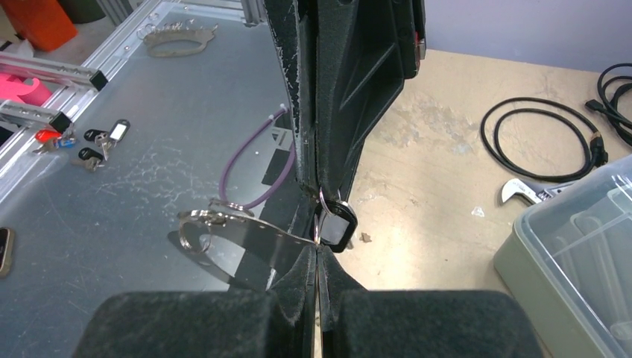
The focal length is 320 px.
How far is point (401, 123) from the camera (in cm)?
54.0
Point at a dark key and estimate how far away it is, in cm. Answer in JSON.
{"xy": [338, 227], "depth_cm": 15.7}
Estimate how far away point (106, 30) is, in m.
2.094
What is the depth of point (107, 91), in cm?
61.1
